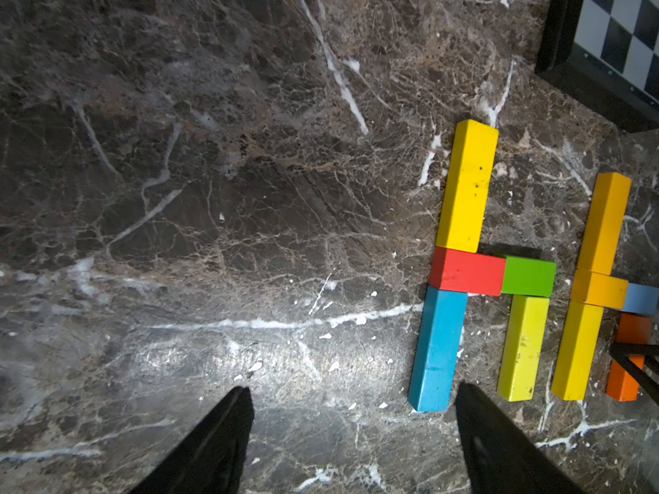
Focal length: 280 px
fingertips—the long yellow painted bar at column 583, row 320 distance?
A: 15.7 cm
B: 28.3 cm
B
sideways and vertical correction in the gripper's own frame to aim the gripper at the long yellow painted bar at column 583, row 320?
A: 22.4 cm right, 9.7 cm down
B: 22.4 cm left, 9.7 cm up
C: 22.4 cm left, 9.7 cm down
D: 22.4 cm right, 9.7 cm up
A
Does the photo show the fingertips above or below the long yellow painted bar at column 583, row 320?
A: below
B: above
A
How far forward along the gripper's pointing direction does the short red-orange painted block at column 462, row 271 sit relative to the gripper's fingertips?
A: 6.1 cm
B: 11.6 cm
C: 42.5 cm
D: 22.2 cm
B
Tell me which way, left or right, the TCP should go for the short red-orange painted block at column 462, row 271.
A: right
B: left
A
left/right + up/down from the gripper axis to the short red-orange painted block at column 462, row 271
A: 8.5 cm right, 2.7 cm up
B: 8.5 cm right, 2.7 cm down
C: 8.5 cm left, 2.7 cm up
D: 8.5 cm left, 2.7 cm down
B
